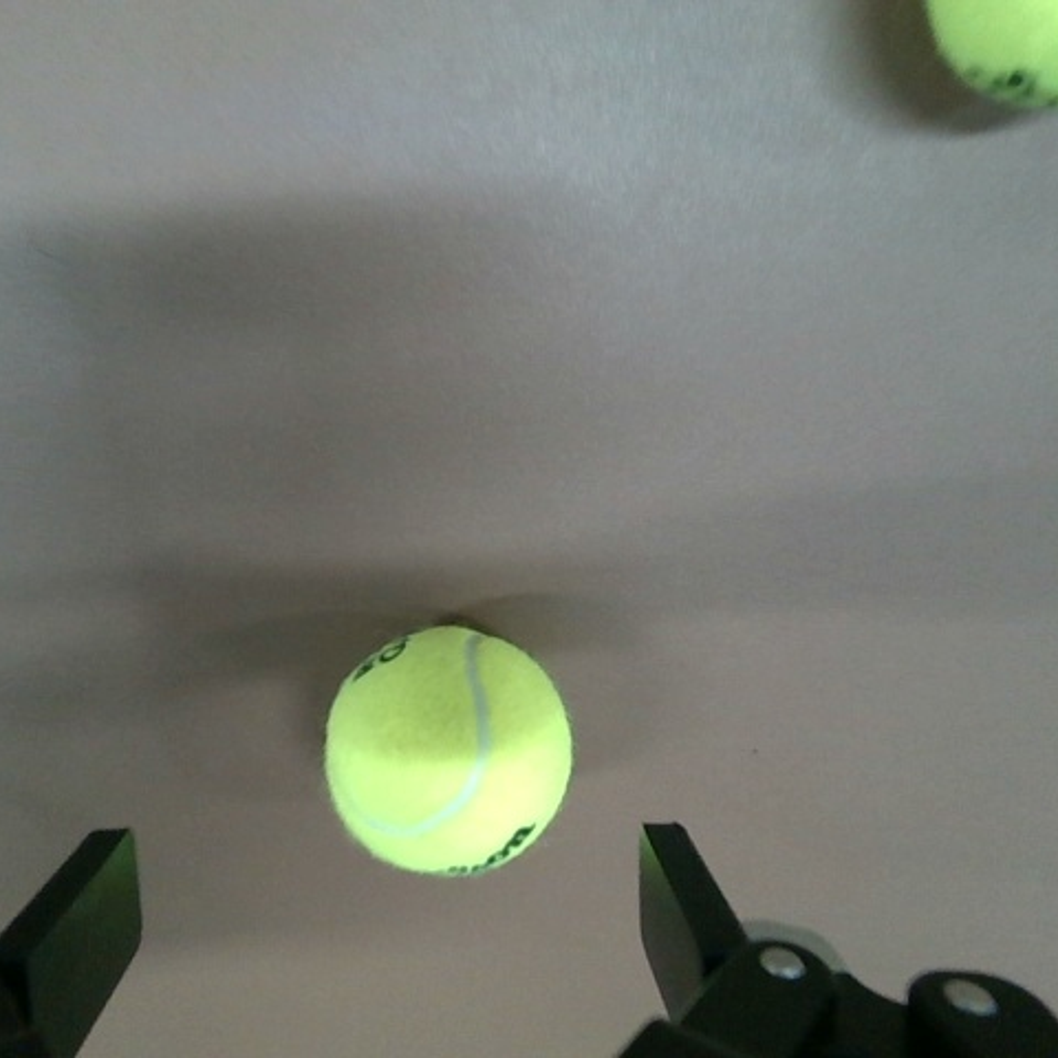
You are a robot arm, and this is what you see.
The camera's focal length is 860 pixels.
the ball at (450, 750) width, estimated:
6 centimetres
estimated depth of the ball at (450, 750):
21 centimetres
